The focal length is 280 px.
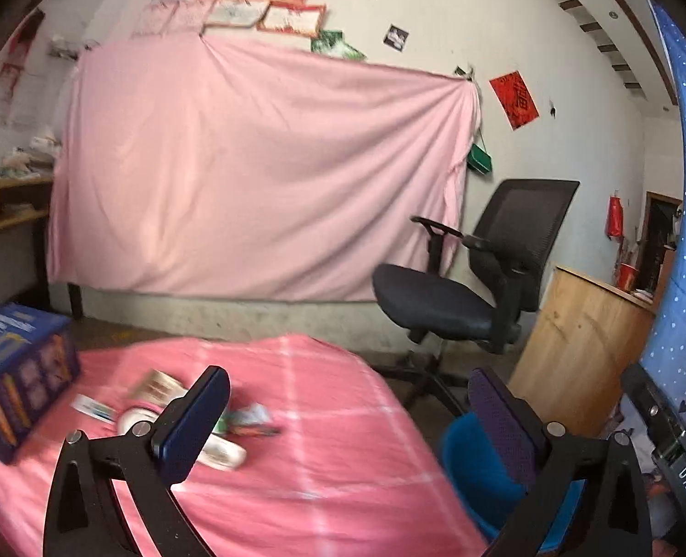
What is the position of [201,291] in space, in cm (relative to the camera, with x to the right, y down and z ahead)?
(-59.3, 5.1, 106.7)

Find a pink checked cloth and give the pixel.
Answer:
[336,436]

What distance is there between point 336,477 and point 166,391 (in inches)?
7.33

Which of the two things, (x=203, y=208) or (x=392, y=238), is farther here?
(x=392, y=238)

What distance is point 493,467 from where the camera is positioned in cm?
36.2

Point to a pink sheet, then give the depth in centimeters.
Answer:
(252, 175), 98.7 centimeters

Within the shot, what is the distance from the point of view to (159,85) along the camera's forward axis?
753 millimetres

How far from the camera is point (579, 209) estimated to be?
1453 millimetres

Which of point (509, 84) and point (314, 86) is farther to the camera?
point (509, 84)

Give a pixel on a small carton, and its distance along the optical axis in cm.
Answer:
(154,385), 22.8 cm

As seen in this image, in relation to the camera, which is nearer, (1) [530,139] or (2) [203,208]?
(2) [203,208]

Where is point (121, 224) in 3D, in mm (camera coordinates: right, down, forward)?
(-907, -230, 870)

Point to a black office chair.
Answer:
[477, 276]

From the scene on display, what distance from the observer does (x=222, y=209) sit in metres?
0.994

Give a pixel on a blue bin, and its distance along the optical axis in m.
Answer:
(482, 472), 0.371 m

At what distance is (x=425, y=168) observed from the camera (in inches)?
43.83

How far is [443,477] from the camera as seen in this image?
7.83 inches

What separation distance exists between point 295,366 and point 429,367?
2.436 feet

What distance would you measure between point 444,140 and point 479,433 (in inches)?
45.12

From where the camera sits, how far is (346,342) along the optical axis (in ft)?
4.421

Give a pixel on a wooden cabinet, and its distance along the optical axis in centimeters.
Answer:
(579, 345), 51.2 centimeters

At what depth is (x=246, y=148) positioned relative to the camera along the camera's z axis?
3.112 feet

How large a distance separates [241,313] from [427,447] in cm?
108.3
